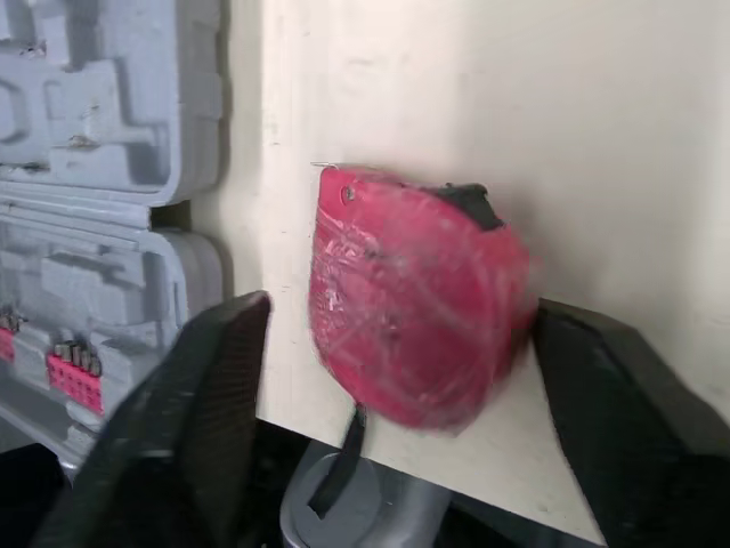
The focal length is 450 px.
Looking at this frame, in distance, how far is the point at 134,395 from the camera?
2.58 inches

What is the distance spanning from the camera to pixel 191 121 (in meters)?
0.129

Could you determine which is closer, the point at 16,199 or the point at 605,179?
the point at 605,179

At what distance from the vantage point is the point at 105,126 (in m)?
0.167

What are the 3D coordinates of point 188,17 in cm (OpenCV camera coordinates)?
(-4.9, -7.2, 12.2)

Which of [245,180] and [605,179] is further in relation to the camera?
[245,180]

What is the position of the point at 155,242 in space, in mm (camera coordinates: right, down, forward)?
(-69, -12, 144)

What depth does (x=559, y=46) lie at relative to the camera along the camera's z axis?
3.73 inches

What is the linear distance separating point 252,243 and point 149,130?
2.07 inches

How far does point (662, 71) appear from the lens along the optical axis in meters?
0.087

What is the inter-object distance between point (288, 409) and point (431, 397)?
3.38 inches

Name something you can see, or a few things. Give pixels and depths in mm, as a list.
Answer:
- red tape measure [415, 298]: 87 mm

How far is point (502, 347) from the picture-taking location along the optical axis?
0.083 meters

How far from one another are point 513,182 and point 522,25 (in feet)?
0.112

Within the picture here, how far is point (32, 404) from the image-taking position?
0.238 m

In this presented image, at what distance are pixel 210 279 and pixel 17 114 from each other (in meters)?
0.145

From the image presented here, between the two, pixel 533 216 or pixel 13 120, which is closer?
pixel 533 216

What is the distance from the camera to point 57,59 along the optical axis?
0.550ft
